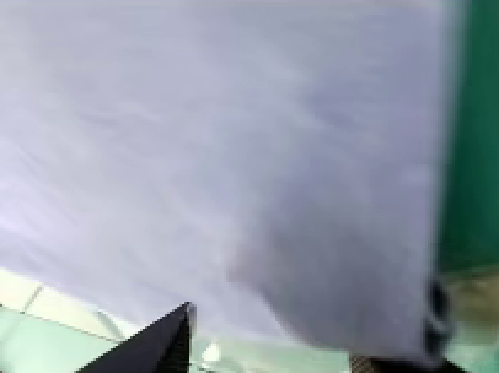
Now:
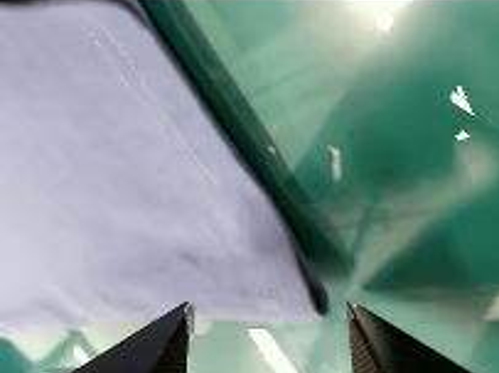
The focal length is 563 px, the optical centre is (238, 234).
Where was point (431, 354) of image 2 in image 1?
on the gripper
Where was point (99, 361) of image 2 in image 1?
on the gripper
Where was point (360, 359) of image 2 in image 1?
on the gripper
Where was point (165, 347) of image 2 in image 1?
on the gripper
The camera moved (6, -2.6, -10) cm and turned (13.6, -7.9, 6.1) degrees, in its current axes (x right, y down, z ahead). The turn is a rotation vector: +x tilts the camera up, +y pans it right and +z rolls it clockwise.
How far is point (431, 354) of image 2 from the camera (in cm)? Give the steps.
In image 1: it moves with the camera, so can't triangulate
Depth by eye ≈ 12.9 cm
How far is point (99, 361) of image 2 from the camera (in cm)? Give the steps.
In image 1: it moves with the camera, so can't triangulate
Depth by eye ≈ 12.6 cm
